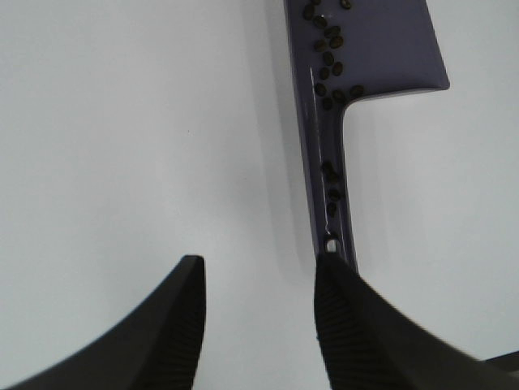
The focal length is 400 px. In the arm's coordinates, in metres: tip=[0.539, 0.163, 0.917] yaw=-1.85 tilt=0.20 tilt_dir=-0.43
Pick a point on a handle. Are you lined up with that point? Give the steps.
Handle: pixel (330, 191)
Going straight down, the gripper lands at: (245, 176)
Error right in the picture ≈ 0.067 m
Error up in the picture ≈ -0.010 m
Picture right, in the arm's axes = (cos(yaw), sin(yaw)) = (cos(-1.85), sin(-1.85)) = (-0.276, -0.961)
Picture up, in the arm's axes = (-sin(yaw), cos(yaw)) = (0.961, -0.276)
Move = error right · picture right + error up · picture up = 0.067 · (-0.276, -0.961) + (-0.010) · (0.961, -0.276) = (-0.028, -0.062) m
New position = tip + move = (0.539, 0.163) + (-0.028, -0.062) = (0.511, 0.101) m
Distance to move = √((-0.028)² + (-0.062)²) = 0.068 m
Lined up (within 0.02 m)? 0.068 ≥ 0.02, so no
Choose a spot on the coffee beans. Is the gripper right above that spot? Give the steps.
Coffee beans: pixel (328, 57)
Going straight down, the gripper lands at: (245, 176)
Error right in the picture ≈ 0.063 m
Error up in the picture ≈ 0.094 m
Picture right, in the arm's axes = (cos(yaw), sin(yaw)) = (cos(-1.85), sin(-1.85)) = (-0.276, -0.961)
Picture up, in the arm's axes = (-sin(yaw), cos(yaw)) = (0.961, -0.276)
Move = error right · picture right + error up · picture up = 0.063 · (-0.276, -0.961) + 0.094 · (0.961, -0.276) = (0.073, -0.086) m
New position = tip + move = (0.539, 0.163) + (0.073, -0.086) = (0.612, 0.077) m
Distance to move = √(0.073² + (-0.086)²) = 0.113 m
Lined up (within 0.02 m)? 0.113 ≥ 0.02, so no
